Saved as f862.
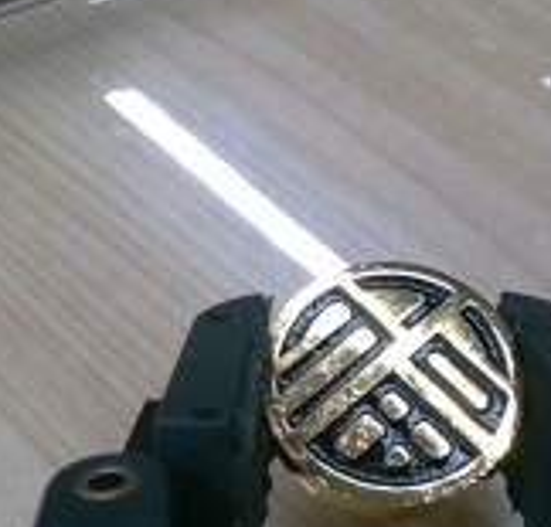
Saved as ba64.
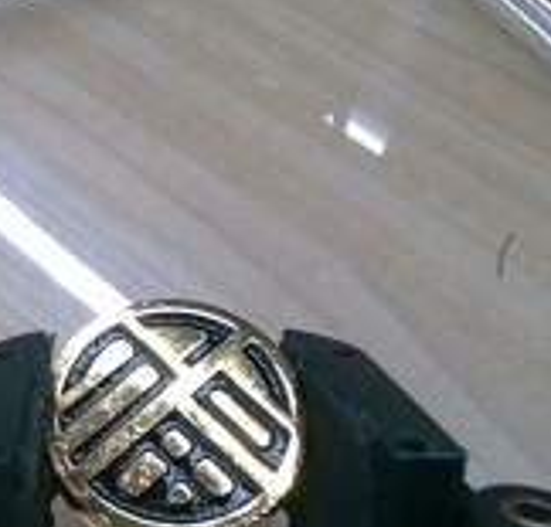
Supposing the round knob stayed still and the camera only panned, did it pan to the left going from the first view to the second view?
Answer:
No.
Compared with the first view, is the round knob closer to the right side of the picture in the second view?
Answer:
No.
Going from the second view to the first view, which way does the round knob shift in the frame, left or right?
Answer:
Right.
